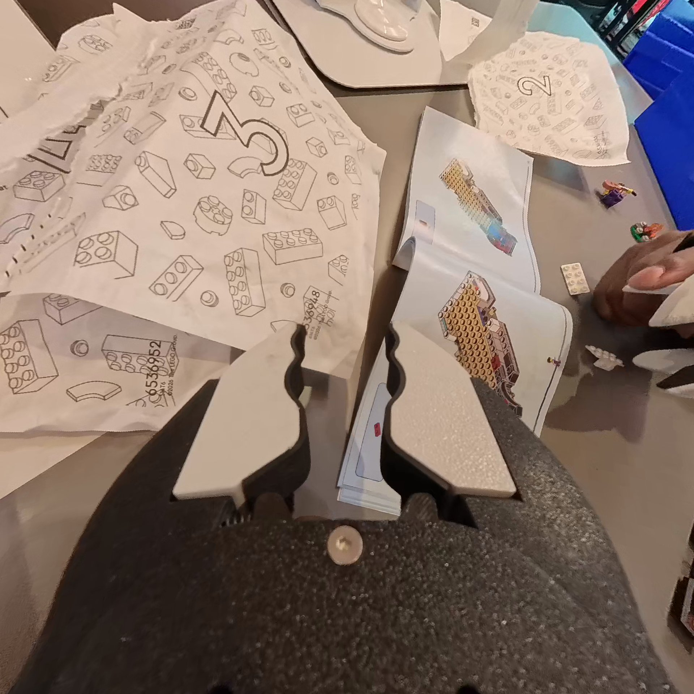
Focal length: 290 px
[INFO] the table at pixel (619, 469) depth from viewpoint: 226 millimeters
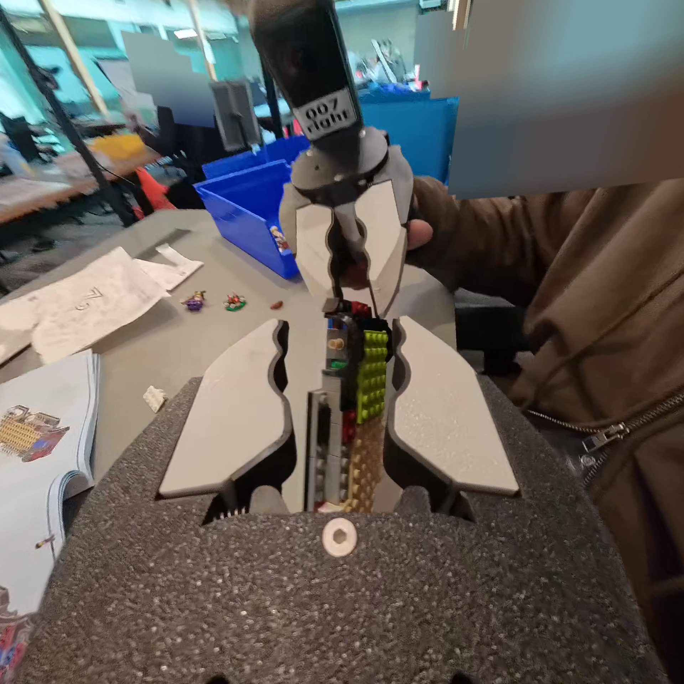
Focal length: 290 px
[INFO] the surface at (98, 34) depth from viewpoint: 4360 millimeters
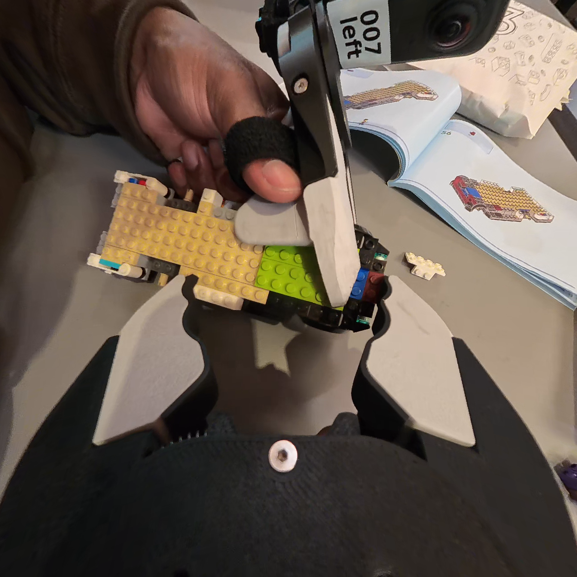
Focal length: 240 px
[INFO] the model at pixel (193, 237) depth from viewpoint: 135 millimeters
